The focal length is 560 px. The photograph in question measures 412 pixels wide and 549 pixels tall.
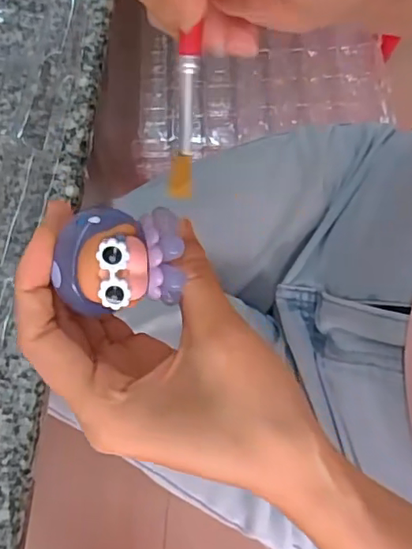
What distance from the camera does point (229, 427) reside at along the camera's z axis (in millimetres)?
211

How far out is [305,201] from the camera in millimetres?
433

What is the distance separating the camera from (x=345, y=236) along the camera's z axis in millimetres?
409

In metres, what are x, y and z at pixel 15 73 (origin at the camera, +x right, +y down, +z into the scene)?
(-0.113, -0.119, 0.303)

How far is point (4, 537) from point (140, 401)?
0.391 feet

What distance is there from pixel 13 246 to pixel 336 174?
25.8 cm

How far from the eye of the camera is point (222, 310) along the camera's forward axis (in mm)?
216

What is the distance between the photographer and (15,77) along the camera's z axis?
303 millimetres

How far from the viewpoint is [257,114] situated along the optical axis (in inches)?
30.34

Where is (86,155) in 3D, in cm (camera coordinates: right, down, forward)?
(-6.9, -6.9, 30.5)

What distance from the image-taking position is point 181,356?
0.217m

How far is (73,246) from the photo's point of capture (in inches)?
8.04

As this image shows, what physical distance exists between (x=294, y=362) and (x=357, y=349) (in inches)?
2.03

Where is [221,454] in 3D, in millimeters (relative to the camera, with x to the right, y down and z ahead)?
(3, 61, 212)

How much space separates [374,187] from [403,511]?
0.233 metres

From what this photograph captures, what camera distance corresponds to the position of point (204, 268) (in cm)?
22.4
